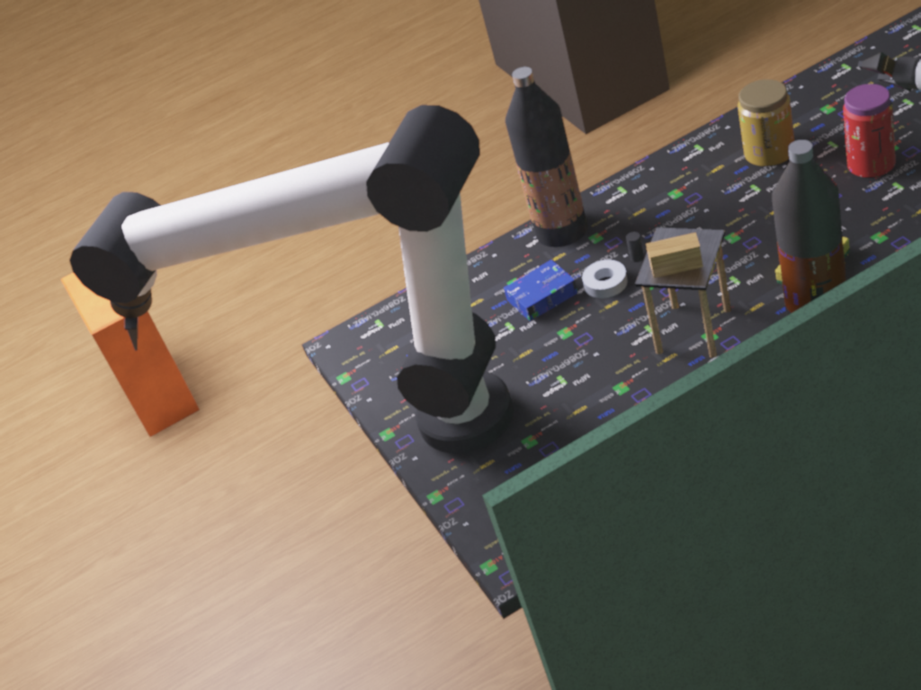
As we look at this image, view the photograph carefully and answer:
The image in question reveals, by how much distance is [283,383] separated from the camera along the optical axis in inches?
126.91

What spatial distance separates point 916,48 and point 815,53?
115.0cm

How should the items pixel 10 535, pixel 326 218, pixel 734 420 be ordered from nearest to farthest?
pixel 734 420, pixel 326 218, pixel 10 535

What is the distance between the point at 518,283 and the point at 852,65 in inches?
29.70

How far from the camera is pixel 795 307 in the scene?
6.726 feet

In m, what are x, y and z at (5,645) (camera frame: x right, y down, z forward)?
(-0.897, 0.594, 2.858)

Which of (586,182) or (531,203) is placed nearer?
(531,203)

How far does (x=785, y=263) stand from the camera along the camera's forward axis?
200.5cm

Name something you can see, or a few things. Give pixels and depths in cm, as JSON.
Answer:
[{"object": "bottle", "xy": [808, 229], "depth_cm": 193.6}]

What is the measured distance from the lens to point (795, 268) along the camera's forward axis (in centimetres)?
199.4

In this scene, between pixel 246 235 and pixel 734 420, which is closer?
pixel 734 420

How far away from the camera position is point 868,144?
2.25 m

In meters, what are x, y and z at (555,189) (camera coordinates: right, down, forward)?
(0.150, -0.246, 2.283)

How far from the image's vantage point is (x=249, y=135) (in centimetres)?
400.9

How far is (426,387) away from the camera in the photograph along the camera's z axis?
6.596 feet

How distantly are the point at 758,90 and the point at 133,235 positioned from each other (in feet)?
3.36

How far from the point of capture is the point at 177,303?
3531mm

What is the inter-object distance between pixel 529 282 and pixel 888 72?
0.62m
